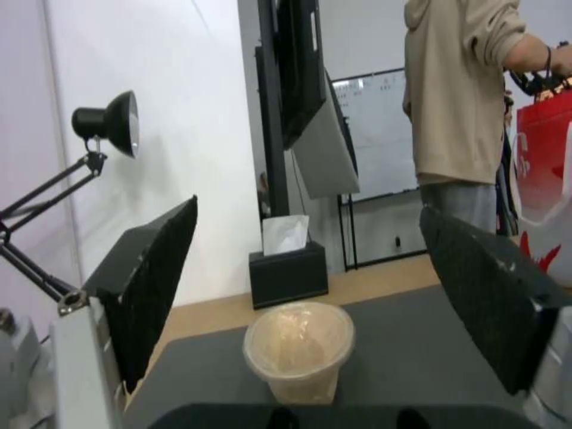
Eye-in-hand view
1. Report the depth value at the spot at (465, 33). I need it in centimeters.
~109.9 cm
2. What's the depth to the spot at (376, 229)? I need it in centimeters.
~314.8 cm
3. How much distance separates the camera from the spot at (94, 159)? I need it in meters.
~0.691 m
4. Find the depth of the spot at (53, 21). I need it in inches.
~32.9 in
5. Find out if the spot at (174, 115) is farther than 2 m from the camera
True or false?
False
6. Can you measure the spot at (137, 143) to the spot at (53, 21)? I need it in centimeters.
~42.5 cm
